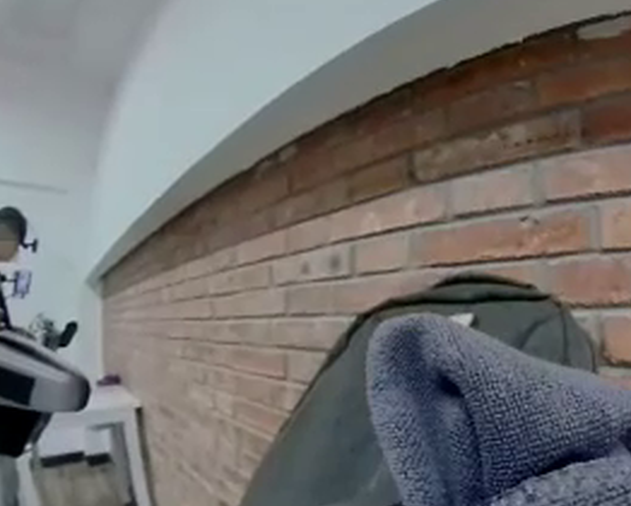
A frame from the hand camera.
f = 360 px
Prompt: Range to the point at (364, 432)? Roughly is fine. Say it as you would aloud.
Response: Twenty-seven centimetres

Prompt: Does the gap between the lens and the point at (316, 237) exceed 30 centimetres? Reply YES or NO.
Response: YES

Prompt: If I'm looking through this camera, how far away is the point at (150, 466)? Roughly is fine. Say it as you would aloud.
Response: One hundred fifty-eight centimetres

Prompt: Answer this for the image: the point at (422, 114) closer to the camera than the point at (461, 422)? Reply YES or NO.
Response: NO

Prompt: Tell me by how much the point at (345, 95) is farther from the camera than the point at (584, 13). Roughly is fine. Say it as you would aloud.
Response: Twenty-five centimetres

